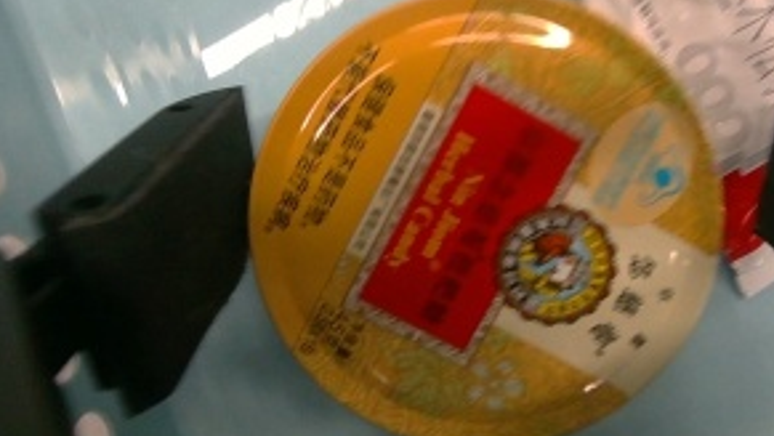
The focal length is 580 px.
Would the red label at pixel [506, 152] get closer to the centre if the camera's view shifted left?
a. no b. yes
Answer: a
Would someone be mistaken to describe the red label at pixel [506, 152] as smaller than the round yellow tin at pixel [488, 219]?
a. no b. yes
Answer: a
